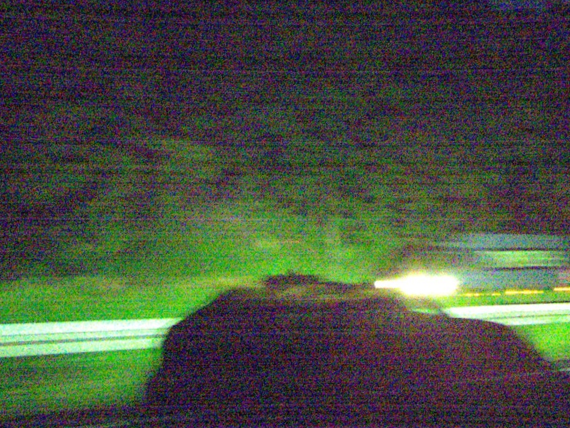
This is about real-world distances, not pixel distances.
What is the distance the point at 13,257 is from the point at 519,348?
22.0 m

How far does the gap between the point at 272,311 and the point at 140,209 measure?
2286cm

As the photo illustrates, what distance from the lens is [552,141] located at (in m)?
30.5

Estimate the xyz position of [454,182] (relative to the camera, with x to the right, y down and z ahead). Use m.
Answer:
(7.80, -1.39, 26.68)

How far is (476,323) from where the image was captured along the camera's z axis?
27.1ft

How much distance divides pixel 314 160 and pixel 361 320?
18125 millimetres

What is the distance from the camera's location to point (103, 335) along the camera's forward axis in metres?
6.13

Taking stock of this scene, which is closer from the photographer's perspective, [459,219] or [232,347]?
[232,347]

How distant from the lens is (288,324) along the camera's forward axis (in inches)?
278

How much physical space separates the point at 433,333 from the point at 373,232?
19.6 metres

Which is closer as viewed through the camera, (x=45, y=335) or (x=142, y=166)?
(x=45, y=335)

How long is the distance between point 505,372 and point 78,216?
74.3 ft

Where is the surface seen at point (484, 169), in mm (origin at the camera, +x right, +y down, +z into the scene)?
(9814, -2103, 28565)

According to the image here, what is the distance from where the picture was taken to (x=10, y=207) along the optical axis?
24.9m

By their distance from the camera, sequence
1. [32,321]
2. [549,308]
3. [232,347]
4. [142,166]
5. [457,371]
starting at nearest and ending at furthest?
[32,321] < [232,347] < [457,371] < [549,308] < [142,166]

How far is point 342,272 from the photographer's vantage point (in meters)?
29.3

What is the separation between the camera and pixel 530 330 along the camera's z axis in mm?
8926

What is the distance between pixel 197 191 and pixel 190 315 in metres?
24.5

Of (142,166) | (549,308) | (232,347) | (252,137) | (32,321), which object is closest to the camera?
(32,321)

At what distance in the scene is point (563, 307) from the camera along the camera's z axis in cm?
903

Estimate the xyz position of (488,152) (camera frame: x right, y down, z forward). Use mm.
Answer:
(9464, -2725, 27034)

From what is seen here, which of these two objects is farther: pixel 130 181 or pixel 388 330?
pixel 130 181

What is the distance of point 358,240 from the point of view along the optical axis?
1134 inches
